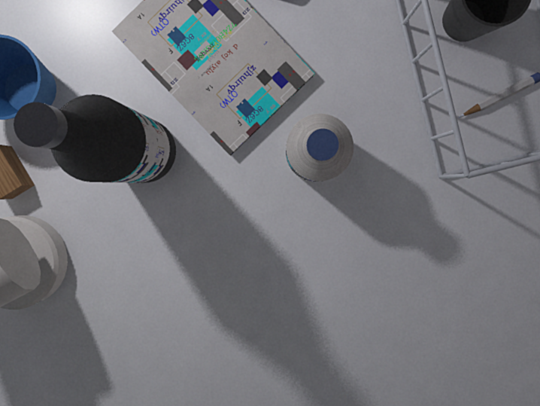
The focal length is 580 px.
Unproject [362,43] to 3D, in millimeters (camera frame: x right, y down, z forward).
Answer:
(108, -186, 673)

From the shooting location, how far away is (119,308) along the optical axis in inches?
27.13

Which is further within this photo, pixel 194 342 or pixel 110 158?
pixel 194 342

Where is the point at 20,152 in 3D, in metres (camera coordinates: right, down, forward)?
(-0.298, -0.060, 0.686)

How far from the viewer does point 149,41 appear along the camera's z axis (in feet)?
2.175

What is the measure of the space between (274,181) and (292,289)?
13.0 cm

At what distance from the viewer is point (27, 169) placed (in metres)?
0.686

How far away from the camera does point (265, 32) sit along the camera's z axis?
66.0cm

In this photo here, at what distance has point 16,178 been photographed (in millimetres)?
651

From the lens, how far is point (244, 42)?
2.167ft

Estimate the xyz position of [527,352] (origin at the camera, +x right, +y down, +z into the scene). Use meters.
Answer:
(0.301, 0.174, 0.680)

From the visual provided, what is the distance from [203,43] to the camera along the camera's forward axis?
2.170 feet

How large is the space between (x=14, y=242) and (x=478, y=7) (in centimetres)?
57.3

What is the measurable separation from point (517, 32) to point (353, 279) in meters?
0.343

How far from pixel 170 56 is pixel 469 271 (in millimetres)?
428

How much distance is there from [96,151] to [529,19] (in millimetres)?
515

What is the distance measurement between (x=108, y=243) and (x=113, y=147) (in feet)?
0.801

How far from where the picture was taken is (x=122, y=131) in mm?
480

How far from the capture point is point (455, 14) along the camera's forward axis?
60.4 centimetres
